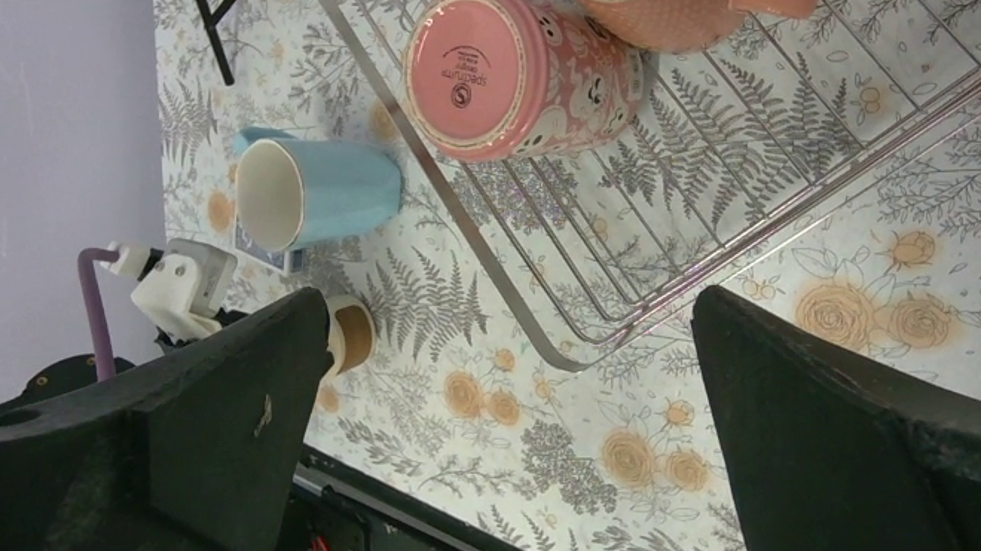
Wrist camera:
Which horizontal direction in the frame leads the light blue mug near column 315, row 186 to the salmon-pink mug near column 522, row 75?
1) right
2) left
1

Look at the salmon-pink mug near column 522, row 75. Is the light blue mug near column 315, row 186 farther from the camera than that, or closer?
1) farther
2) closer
1

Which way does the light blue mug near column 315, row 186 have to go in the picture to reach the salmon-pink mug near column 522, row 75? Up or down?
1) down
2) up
2

